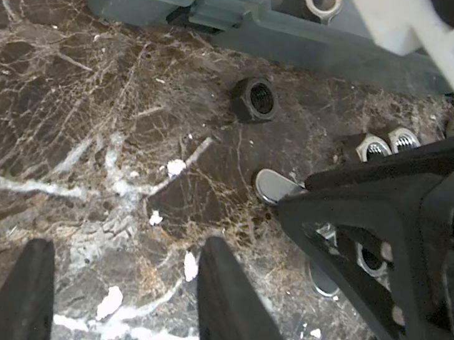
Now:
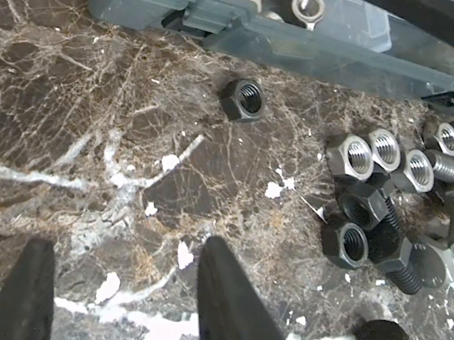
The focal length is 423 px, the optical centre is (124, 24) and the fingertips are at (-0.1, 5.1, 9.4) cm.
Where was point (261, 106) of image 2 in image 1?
[273, 106]
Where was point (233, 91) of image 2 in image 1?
[243, 90]
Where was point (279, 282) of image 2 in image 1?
[292, 293]
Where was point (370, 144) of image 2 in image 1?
[390, 143]
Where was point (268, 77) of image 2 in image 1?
[281, 74]
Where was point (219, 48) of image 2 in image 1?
[229, 44]
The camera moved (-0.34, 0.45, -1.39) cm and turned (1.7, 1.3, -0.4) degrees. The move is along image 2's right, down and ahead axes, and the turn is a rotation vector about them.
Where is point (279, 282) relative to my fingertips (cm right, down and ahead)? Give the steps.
Same point in image 1: (292, 293)
Lens distortion: small
Corrected for the turn = (292, 293) rotated by (-1.7, -1.3, 0.4) degrees = (282, 310)
Disparity in y = 310 - 282 = 28 px
Pixels from centre = 310 - 24 = 286 px
Depth = (focal length * move down - pixels from centre * move ahead) / disparity = (423 * 0.45 - 286 * (-1.39)) / 28 = (190.35 - (-397.54)) / 28 = 587.89 / 28 = 21.0 cm
Right of the camera: about 7.7 cm
Down from the camera: about 12.0 cm
From the fingertips = (right, down, depth) - fingertips = (7.7, 12.0, 21.0) - (-0.1, 5.1, 9.4) = (7.8, 6.9, 11.6) cm
Between the fingers? no
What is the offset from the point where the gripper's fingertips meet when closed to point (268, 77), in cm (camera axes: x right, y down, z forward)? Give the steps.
Same point in image 1: (281, 74)
Lens distortion: small, but non-square pixels can throw off triangulation
Depth by eye: about 25.3 cm
Right of the camera: about 8.6 cm
Down from the camera: about 2.9 cm
From the fingertips = (right, down, depth) - fingertips = (8.6, 2.9, 25.3) - (-0.1, 5.1, 9.4) = (8.7, -2.2, 15.9) cm
Between the fingers? no
